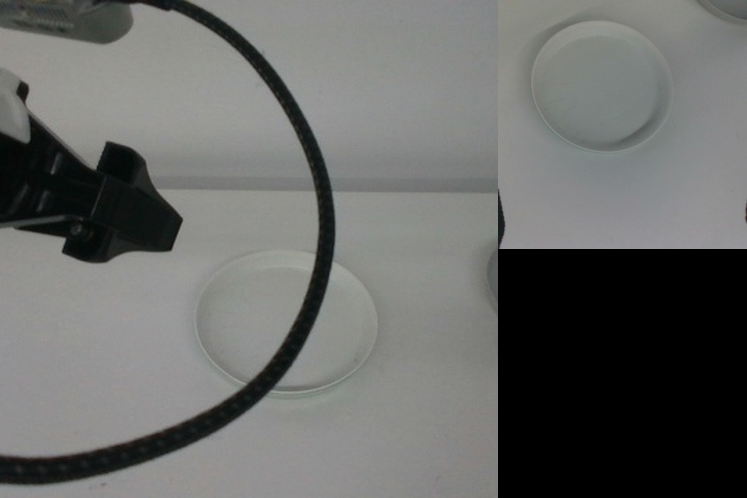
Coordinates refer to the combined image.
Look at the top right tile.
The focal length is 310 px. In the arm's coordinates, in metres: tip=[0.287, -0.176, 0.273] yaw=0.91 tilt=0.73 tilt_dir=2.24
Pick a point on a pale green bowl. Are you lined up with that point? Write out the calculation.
Pale green bowl: at (601, 85)
Where the gripper would land if lowered straight down: (573, 223)
Offset right in the picture ~ 0.039 m
Offset up in the picture ~ 0.178 m
Picture right, in the arm's axes = (cos(yaw), sin(yaw)) = (cos(0.91), sin(0.91)) = (0.614, 0.790)
Picture up, in the arm's axes = (-sin(yaw), cos(yaw)) = (-0.790, 0.614)
Move = offset right * picture right + offset up * picture up = 0.039 * (0.614, 0.790) + 0.178 * (-0.790, 0.614) = (-0.117, 0.140) m
Target = tip + move = (0.287, -0.176) + (-0.117, 0.140) = (0.170, -0.036) m
Distance to move = sqrt((-0.117)**2 + 0.140**2) = 0.182 m
Lined up (within 0.02 m)? 0.182 >= 0.02, so no
